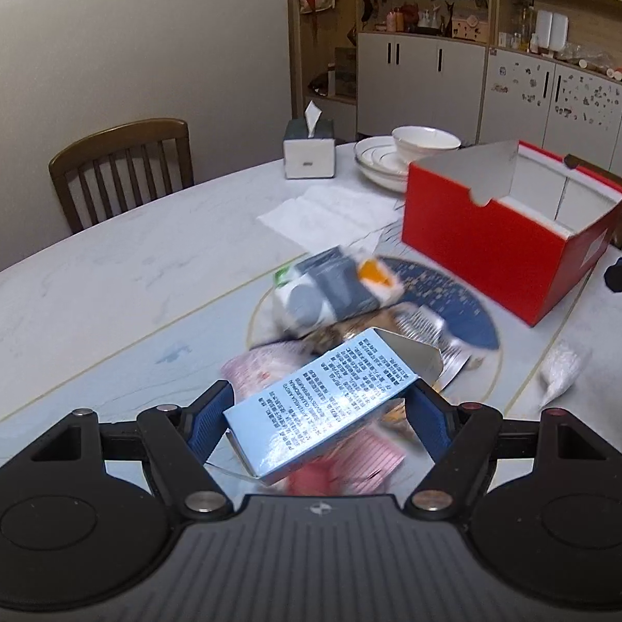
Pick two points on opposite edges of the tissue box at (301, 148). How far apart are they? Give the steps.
Actual span ~ 8.5 cm
Edges: (283, 148), (334, 148)
Apparent span = 334 - 283 = 51 px
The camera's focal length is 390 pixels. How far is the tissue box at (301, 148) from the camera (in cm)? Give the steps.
Depth = focal length * actual span / apparent span = 390 * 8.5 / 51 = 65.0 cm
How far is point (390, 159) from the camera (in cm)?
62.9
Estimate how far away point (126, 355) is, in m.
0.343
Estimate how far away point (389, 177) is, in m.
0.561
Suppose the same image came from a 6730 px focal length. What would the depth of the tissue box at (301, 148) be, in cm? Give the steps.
Depth = focal length * actual span / apparent span = 6730 * 8.5 / 51 = 1121.7 cm
